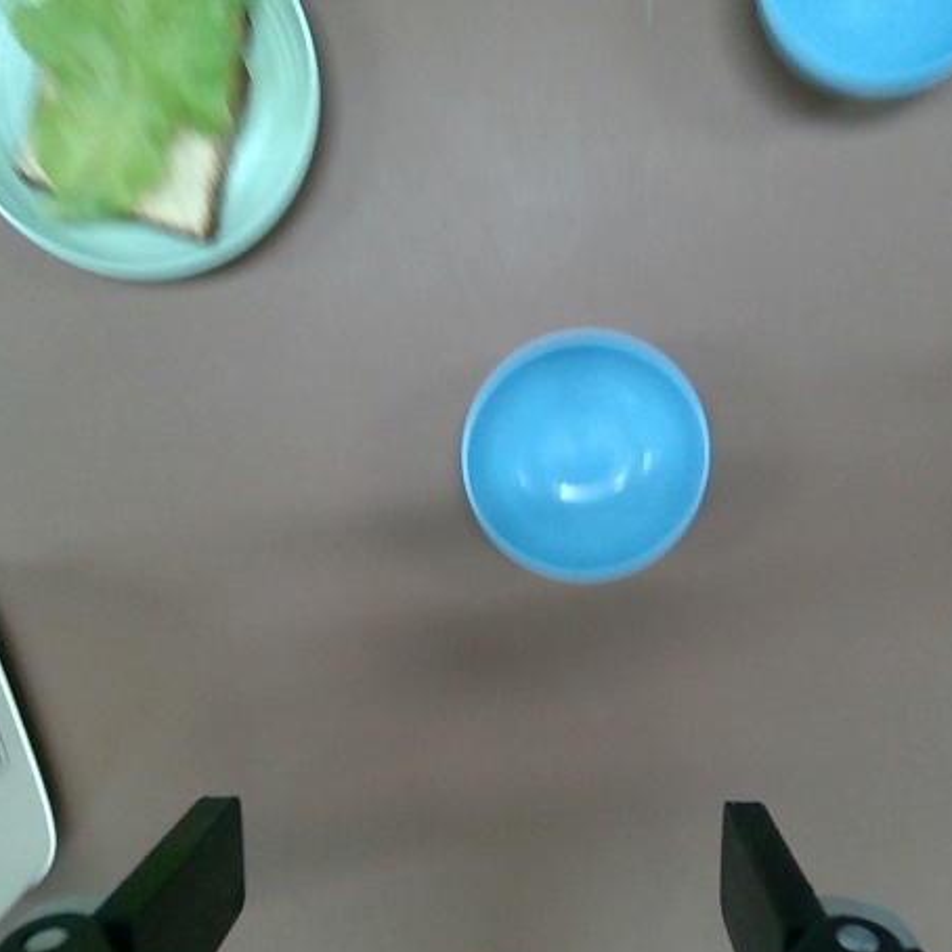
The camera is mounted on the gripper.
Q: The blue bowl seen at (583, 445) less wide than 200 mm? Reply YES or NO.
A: YES.
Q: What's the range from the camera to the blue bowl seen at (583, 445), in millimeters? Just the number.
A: 481
